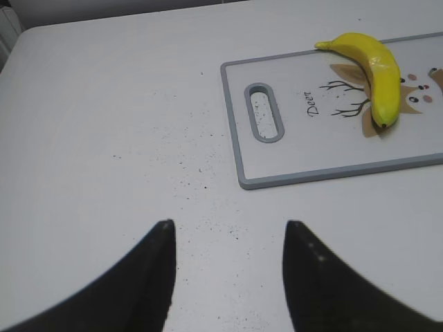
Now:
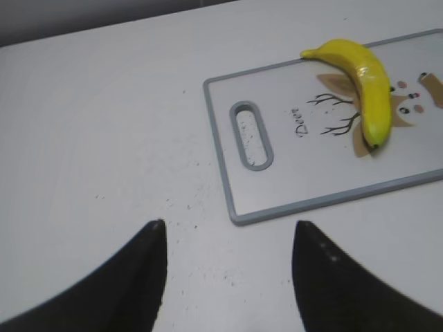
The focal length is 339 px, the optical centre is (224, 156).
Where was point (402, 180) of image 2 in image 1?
[408, 159]
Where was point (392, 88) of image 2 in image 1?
[403, 80]
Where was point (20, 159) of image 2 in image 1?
[42, 120]
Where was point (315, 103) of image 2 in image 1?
[327, 88]
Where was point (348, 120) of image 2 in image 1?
[358, 105]
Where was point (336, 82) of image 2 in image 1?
[348, 72]
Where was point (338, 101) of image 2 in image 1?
[349, 88]
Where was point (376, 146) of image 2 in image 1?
[385, 126]
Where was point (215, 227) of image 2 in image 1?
[224, 190]
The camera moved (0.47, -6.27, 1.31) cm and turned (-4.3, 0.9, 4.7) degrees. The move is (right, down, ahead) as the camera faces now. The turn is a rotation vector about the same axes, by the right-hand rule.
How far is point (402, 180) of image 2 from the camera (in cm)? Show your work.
In image 1: (408, 159)
Lens distortion: small
Corrected for the turn = (408, 159) rotated by (4.3, -0.9, -4.7) degrees = (400, 119)
Disparity in y = 119 - 180 = -61 px
Pixels from centre = 119 - 156 = -37 px
Depth = (focal length * move down - pixels from centre * move ahead) / disparity = (339 * (-6.27) - (-37) * 1.31) / (-61) = (-2125.53 - (-48.47)) / (-61) = -2077.06 / (-61) = 34.1 cm
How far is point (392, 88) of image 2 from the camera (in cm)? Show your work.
In image 1: (403, 80)
Lens distortion: small
Corrected for the turn = (403, 80) rotated by (4.3, -0.9, -4.7) degrees = (392, 39)
Disparity in y = 39 - 88 = -49 px
Pixels from centre = 39 - 156 = -117 px
Depth = (focal length * move down - pixels from centre * move ahead) / disparity = (339 * (-6.27) - (-117) * 1.31) / (-49) = (-2125.53 - (-153.27)) / (-49) = -1972.26 / (-49) = 40.3 cm
